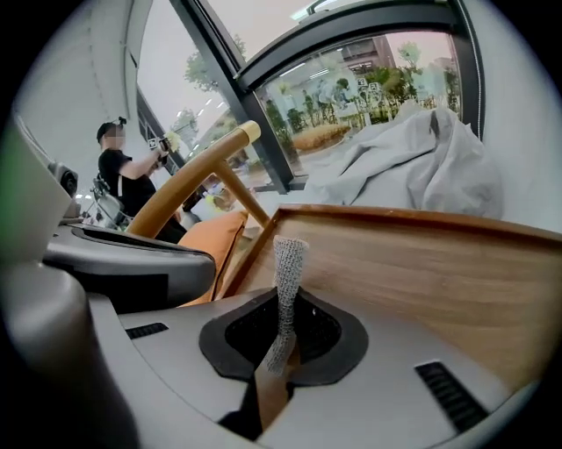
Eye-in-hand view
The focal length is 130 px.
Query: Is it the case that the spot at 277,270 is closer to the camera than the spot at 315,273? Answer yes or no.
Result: yes
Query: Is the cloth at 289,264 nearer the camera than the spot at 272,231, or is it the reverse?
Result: the cloth at 289,264
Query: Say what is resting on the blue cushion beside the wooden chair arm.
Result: The cushion is orange, not blue, and nothing is clearly resting on it
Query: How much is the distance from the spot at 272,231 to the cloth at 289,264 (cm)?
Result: around 10.6 cm
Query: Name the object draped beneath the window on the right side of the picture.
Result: A pale grey cloth or cover
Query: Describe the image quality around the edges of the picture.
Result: The wide-angle view is strongly distorted, with dark, vignetted corners.
